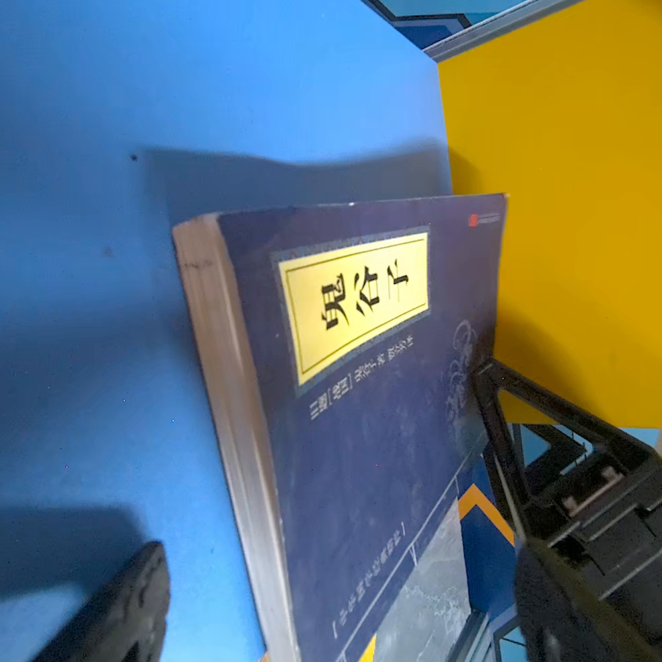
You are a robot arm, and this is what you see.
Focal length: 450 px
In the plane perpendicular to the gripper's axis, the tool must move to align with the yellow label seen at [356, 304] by 0.00 m right and 0.03 m up.
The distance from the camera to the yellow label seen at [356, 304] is 0.13 m.
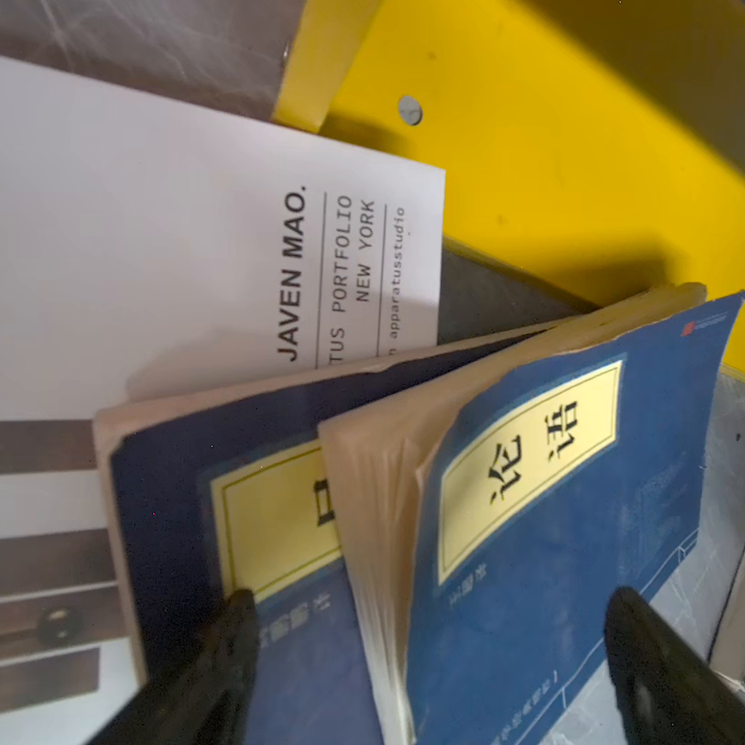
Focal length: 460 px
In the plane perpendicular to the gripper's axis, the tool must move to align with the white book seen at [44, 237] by 0.08 m left and 0.06 m up.
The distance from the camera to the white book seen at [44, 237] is 0.10 m.
